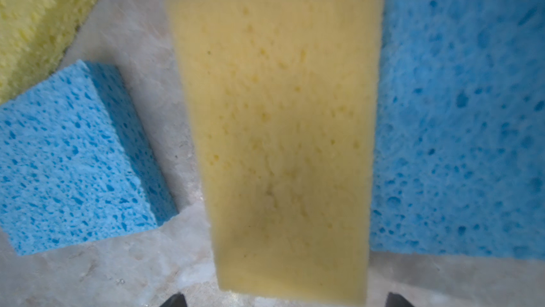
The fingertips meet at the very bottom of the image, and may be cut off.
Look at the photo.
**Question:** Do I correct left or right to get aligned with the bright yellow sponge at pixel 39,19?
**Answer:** Left

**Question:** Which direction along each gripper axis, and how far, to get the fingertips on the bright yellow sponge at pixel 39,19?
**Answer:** 10.7 centimeters left, then 10.6 centimeters up, then 4.7 centimeters forward

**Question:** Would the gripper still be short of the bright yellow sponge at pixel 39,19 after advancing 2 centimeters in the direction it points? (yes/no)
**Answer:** Yes

